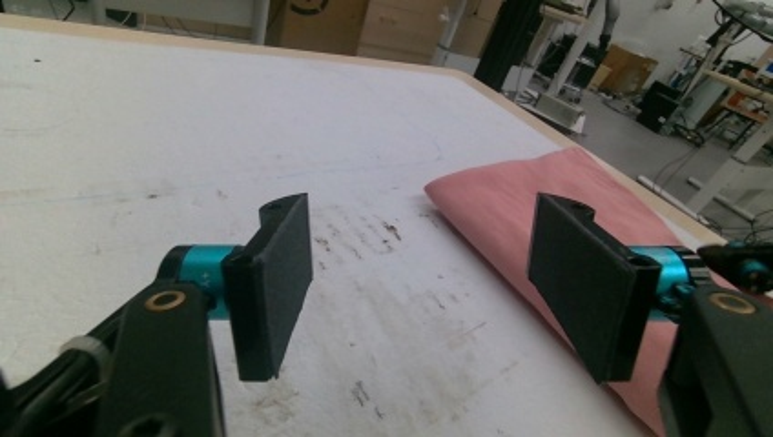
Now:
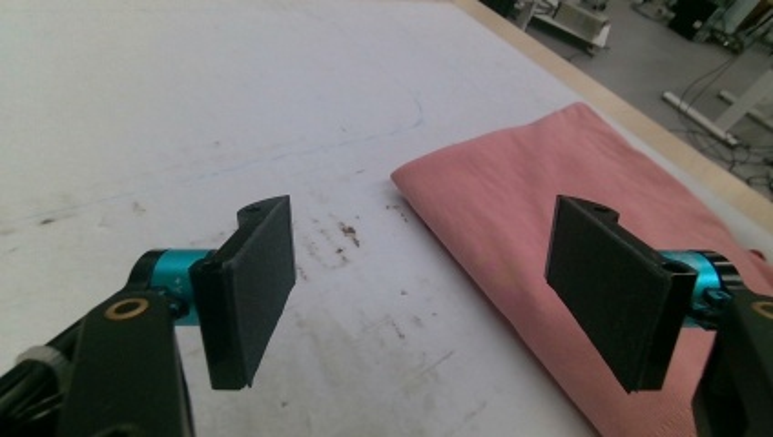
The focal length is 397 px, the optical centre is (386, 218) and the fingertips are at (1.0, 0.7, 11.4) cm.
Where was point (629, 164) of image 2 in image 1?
[619, 194]
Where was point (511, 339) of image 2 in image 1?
[532, 319]
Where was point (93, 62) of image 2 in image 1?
[175, 91]
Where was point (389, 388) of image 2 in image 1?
[436, 342]
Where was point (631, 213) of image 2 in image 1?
[623, 226]
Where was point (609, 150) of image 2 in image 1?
[602, 182]
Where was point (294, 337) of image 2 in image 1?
[355, 298]
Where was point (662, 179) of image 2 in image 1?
[646, 210]
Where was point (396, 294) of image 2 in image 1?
[434, 277]
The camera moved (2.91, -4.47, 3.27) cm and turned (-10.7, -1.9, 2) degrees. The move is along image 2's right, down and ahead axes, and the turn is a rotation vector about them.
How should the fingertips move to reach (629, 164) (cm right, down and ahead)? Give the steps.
Match in image 1: (619, 194)
Lens distortion: small
Corrected for the turn = (619, 194) rotated by (10.7, 1.9, -2) degrees = (643, 108)
Shift in y = 108 - 164 = -56 px
Pixels from centre = 108 - 218 = -110 px
Depth = (focal length * move down - pixels from centre * move ahead) / shift = (397 * (-4.47) - (-110) * 3.27) / (-56) = (-1774.59 - (-359.7)) / (-56) = -1414.89 / (-56) = 25.3 cm
Right of the camera: about 15.7 cm
Down from the camera: about -3.4 cm
From the fingertips = (right, down, depth) - fingertips = (15.7, -3.4, 25.3) - (1.0, 0.7, 11.4) = (14.7, -4.1, 13.9) cm
Would closing now pinch that exact spot? no
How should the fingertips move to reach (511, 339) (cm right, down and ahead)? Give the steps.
Match in image 1: (532, 319)
Lens distortion: small
Corrected for the turn = (532, 319) rotated by (10.7, 1.9, -2) degrees = (545, 238)
Shift in y = 238 - 339 = -101 px
Pixels from centre = 238 - 218 = 20 px
Depth = (focal length * move down - pixels from centre * move ahead) / shift = (397 * (-4.47) - 20 * 3.27) / (-101) = (-1774.59 - 65.4) / (-101) = -1839.99 / (-101) = 18.2 cm
Right of the camera = (x - centre x) * depth / focal length = (511 - 386) * 18.2 / 397 = 5.7 cm
Down from the camera = (y - centre y) * depth / focal length = (339 - 218) * 18.2 / 397 = 5.5 cm
From the fingertips = (right, down, depth) - fingertips = (5.7, 5.5, 18.2) - (1.0, 0.7, 11.4) = (4.7, 4.8, 6.8) cm
Would closing now pinch that exact spot? no
